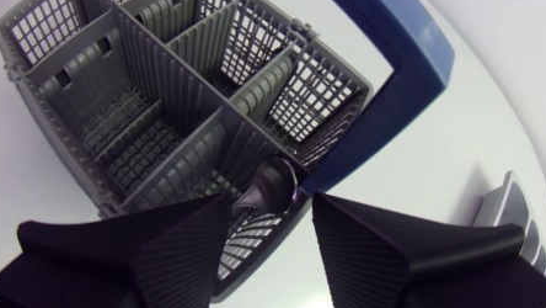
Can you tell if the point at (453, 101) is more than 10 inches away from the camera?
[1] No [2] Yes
2
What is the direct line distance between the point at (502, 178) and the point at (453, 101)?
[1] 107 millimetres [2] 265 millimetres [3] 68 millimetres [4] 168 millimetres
4
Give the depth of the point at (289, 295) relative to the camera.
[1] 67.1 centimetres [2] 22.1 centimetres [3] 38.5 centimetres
2
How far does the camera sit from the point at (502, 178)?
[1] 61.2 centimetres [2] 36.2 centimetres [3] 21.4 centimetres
2
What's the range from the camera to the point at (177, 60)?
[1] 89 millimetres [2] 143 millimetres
2
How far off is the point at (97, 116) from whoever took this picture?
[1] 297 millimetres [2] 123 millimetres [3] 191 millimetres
3
